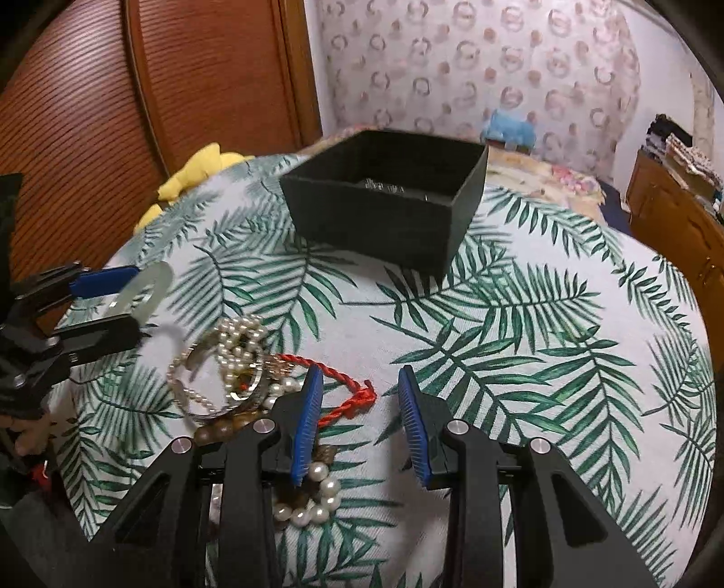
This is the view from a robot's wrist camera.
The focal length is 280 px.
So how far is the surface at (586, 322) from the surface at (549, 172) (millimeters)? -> 1208
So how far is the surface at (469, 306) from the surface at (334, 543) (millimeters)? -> 148
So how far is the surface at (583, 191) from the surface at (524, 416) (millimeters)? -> 1247
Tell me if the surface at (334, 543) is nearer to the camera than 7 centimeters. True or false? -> false
